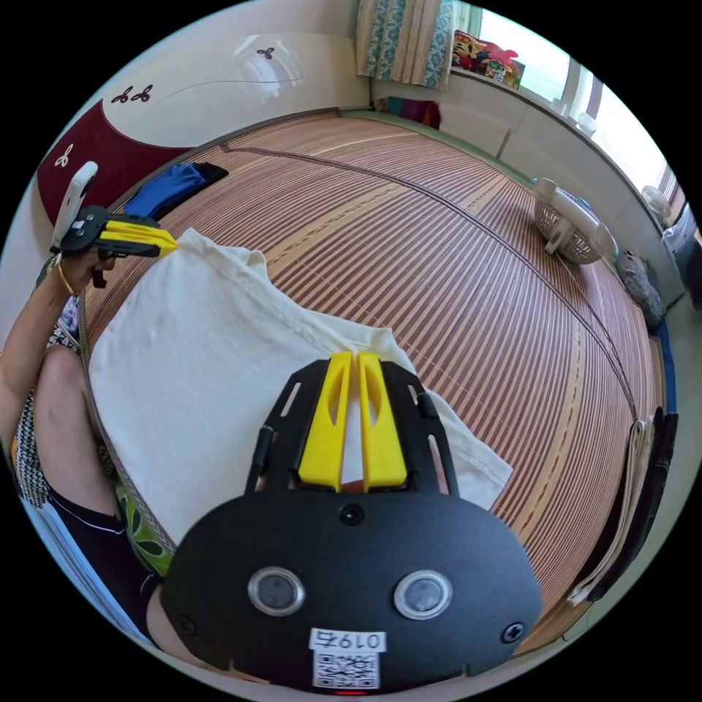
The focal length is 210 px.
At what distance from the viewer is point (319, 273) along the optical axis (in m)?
0.33

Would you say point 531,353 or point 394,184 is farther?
point 394,184

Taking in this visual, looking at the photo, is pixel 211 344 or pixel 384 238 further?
pixel 384 238

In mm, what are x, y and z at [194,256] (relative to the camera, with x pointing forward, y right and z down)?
(318, -323, -206)

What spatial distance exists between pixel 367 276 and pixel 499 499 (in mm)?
427

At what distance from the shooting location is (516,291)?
0.36 m

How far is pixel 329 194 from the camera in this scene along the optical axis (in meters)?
0.43

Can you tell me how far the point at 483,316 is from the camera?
1.068ft

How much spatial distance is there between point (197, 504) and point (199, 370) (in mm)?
210

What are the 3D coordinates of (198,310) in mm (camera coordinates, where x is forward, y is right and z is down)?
(289, -262, -79)

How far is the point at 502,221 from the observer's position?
470mm

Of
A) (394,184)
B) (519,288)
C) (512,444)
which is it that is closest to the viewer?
(512,444)

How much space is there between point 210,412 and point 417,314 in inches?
13.84

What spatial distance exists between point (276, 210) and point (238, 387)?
42.4 centimetres

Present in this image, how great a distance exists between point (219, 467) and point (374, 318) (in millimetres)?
316

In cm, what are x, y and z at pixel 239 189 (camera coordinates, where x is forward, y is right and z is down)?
(46.7, -35.8, -53.7)

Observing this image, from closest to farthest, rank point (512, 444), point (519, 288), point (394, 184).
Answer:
1. point (512, 444)
2. point (519, 288)
3. point (394, 184)

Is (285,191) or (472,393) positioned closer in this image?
(472,393)

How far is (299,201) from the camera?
1.374 feet

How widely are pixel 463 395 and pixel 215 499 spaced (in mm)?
394

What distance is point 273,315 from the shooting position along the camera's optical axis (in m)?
0.27

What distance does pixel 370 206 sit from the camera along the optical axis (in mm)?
415

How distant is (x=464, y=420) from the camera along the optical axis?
0.858ft
